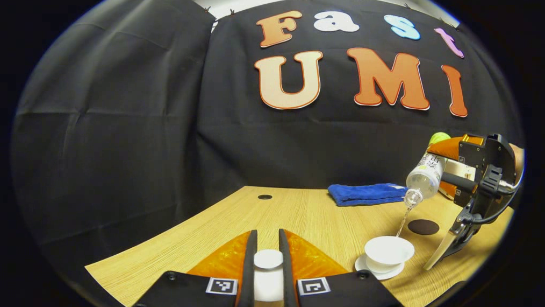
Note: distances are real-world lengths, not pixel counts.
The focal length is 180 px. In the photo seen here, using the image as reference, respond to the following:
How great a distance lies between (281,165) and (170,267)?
26.13 inches

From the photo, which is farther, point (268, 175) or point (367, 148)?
point (268, 175)

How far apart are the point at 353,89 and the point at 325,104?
0.523ft

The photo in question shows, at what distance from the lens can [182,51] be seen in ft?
2.129

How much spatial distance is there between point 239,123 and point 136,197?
616 mm

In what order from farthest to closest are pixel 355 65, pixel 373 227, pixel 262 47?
pixel 262 47
pixel 355 65
pixel 373 227

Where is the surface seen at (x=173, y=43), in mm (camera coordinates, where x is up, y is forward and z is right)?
(622, 576, -480)

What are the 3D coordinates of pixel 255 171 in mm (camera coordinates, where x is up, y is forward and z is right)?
(-99, 848, -87)

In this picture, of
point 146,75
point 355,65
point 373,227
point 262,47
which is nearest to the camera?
point 373,227

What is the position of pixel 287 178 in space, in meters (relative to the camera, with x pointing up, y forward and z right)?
(-0.134, 0.800, 0.073)

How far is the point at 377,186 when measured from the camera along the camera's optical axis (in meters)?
0.639

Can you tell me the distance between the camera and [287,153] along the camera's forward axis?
788mm

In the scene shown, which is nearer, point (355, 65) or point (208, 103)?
point (355, 65)

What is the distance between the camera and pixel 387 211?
46.2 centimetres

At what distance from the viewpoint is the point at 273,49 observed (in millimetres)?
775

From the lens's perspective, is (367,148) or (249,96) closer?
(367,148)

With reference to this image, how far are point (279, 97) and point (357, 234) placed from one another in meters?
0.707

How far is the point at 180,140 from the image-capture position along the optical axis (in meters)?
0.663

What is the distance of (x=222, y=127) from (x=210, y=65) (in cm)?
46.5

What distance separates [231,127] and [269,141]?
0.221 meters

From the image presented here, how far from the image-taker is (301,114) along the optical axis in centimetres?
75.1

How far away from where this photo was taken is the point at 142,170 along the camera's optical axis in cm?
47.4

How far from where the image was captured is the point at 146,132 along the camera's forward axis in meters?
0.500
